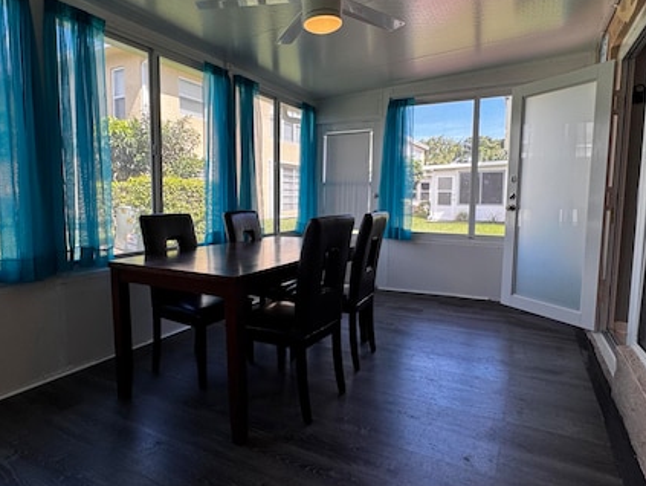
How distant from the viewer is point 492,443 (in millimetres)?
1806

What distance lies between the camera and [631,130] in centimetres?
266

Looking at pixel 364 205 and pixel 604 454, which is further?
pixel 364 205

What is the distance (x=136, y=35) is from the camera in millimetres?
2879

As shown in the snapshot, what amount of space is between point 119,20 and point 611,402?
387 centimetres

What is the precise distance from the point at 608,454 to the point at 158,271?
7.12 feet

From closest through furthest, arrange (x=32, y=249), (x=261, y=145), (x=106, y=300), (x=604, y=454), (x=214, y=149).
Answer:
(x=604, y=454) → (x=32, y=249) → (x=106, y=300) → (x=214, y=149) → (x=261, y=145)

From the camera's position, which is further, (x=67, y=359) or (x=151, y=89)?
(x=151, y=89)

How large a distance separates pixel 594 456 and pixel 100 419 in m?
2.28

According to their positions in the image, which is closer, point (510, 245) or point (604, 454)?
point (604, 454)

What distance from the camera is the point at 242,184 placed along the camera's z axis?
3.82 m

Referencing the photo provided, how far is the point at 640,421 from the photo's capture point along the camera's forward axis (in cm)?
167

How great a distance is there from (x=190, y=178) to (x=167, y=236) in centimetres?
101

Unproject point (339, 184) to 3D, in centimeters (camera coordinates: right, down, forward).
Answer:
(21, -78, 512)

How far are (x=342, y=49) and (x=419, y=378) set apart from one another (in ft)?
8.94

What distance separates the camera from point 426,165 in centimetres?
453

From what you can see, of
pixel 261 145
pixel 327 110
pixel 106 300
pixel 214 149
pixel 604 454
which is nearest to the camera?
pixel 604 454

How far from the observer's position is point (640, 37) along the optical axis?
218 centimetres

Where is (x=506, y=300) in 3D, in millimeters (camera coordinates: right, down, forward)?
(1648, 507, 3627)

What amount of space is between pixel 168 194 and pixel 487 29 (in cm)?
286

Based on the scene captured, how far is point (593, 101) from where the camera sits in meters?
2.85

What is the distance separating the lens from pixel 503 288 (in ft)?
12.0

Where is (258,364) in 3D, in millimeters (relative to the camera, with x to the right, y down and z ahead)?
(-438, 812, 2673)
